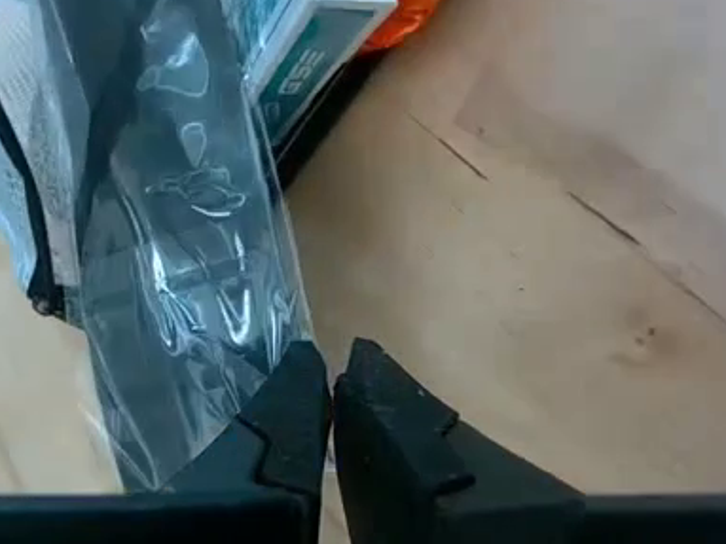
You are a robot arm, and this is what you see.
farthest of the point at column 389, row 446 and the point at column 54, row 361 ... point at column 54, row 361
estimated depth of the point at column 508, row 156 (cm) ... 13.7
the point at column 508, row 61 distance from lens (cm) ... 13.9
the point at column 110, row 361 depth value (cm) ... 14.3
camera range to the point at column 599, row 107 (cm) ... 12.7
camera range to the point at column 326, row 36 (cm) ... 12.9
